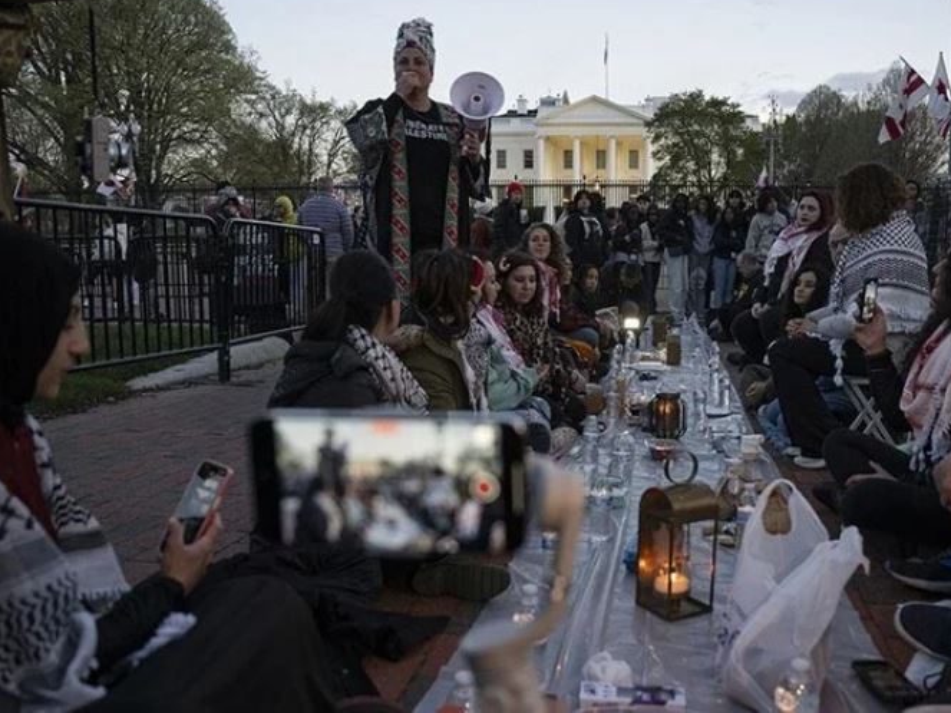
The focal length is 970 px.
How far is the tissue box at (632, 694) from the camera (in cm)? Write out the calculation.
Opposite edges: (578, 694), (686, 700)
Actual size ≈ 28.1 cm
Apparent size = √((686 - 578)² + (700 - 694)²) = 108 px
Distance from the camera = focal length · actual size / apparent size = 970 · 28.1 / 108 = 252.4 cm
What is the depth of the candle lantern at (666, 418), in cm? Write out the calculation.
Opposite edges: (666, 392), (666, 440)
Actual size ≈ 26.7 cm
Apparent size = 440 - 392 = 48 px
Distance from the camera = focal length · actual size / apparent size = 970 · 26.7 / 48 = 539.6 cm
